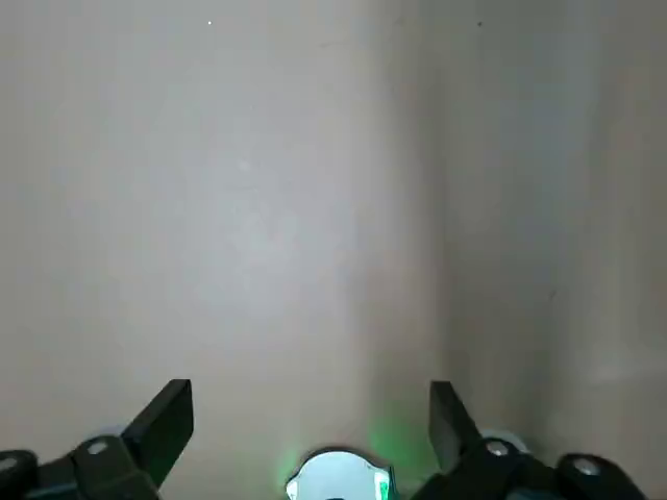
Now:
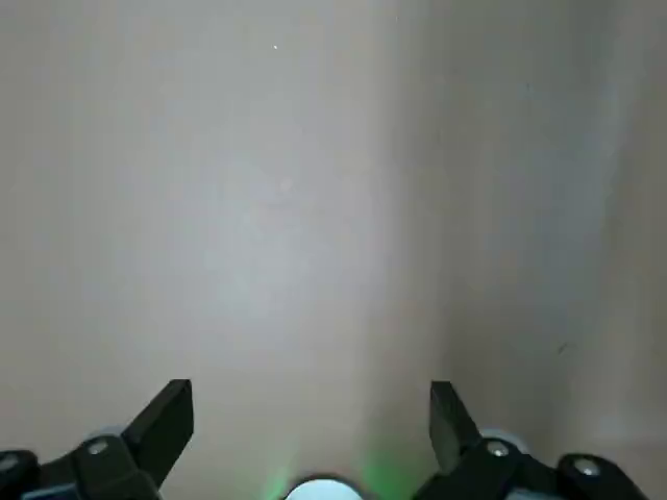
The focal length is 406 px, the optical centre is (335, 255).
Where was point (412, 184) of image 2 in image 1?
[372, 148]
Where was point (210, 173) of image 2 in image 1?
[166, 167]
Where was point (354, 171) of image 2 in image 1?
[311, 142]
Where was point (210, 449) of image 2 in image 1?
[218, 437]
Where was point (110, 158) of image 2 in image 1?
[66, 167]
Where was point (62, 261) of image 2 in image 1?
[40, 276]
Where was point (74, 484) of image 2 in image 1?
on the gripper
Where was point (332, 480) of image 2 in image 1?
[343, 451]
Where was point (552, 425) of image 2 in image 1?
[553, 371]
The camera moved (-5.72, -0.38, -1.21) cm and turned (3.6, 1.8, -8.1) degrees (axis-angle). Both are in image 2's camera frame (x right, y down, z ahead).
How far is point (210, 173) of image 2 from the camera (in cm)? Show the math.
Match in image 1: (166, 167)
Lens distortion: small
Corrected for the turn = (166, 167) rotated by (-3.6, -1.8, 8.1) degrees = (166, 169)
Parallax in x = 166 - 210 = -44 px
Pixels from centre = 166 - 335 = -169 px
Depth = (focal length * move right - pixels from centre * move ahead) / parallax = (406 * (-5.72) - (-169) * (-1.21)) / (-44) = (-2322.32 - 204.49) / (-44) = -2526.81 / (-44) = 57.4 cm
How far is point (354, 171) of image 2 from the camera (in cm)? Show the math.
Match in image 1: (311, 142)
Lens distortion: small
Corrected for the turn = (311, 142) rotated by (-3.6, -1.8, 8.1) degrees = (313, 166)
Parallax in x = 313 - 354 = -41 px
Pixels from centre = 313 - 335 = -22 px
Depth = (focal length * move right - pixels from centre * move ahead) / parallax = (406 * (-5.72) - (-22) * (-1.21)) / (-41) = (-2322.32 - 26.62) / (-41) = -2348.94 / (-41) = 57.3 cm
